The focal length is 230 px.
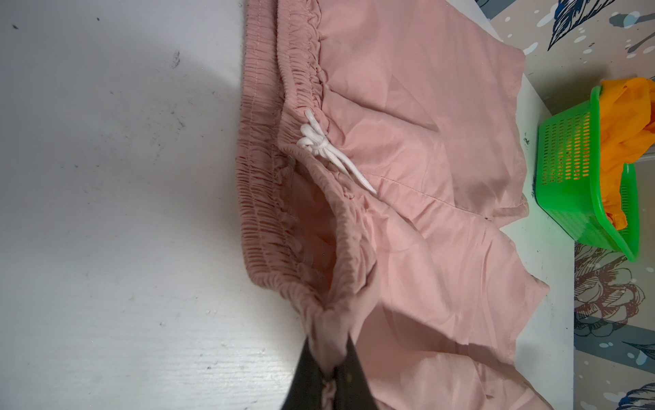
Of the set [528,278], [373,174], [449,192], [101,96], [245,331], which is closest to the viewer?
[101,96]

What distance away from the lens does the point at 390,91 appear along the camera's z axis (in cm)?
25.4

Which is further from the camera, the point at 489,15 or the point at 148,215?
the point at 489,15

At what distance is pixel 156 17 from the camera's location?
0.524ft

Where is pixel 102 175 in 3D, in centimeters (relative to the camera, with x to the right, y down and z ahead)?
(-13.6, -1.4, 14.0)

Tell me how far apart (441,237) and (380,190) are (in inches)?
4.20

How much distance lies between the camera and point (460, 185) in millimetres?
311

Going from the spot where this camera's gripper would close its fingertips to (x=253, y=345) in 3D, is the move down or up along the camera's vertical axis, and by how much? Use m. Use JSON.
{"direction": "down", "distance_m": 0.055}

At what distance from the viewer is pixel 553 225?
545 millimetres

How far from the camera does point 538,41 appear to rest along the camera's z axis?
0.461 meters

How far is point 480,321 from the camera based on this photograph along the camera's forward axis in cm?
32.3

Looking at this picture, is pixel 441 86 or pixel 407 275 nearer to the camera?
pixel 407 275

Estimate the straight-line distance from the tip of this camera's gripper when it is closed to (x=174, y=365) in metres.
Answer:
0.127

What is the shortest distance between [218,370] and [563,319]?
0.753 meters

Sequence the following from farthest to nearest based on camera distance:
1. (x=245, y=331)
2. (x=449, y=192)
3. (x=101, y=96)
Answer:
1. (x=449, y=192)
2. (x=245, y=331)
3. (x=101, y=96)

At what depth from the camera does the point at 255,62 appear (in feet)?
0.616

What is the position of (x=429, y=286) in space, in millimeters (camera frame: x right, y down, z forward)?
(106, 84, 237)

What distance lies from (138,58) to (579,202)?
0.654 meters

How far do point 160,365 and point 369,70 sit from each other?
0.936 ft

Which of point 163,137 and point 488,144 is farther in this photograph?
point 488,144

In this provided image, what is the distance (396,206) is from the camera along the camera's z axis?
233 mm

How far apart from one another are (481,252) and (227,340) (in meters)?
0.316

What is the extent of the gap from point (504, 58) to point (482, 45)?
7.4 centimetres

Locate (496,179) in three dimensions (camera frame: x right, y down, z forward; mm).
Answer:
(275, -31, 371)

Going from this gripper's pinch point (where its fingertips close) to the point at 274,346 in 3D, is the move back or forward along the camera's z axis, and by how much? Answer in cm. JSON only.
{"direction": "forward", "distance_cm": 9.4}

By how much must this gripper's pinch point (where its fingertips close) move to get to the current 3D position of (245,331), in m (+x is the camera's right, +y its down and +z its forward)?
(-0.061, 0.044, 0.083)

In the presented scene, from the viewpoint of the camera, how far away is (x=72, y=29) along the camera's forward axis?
0.138 m
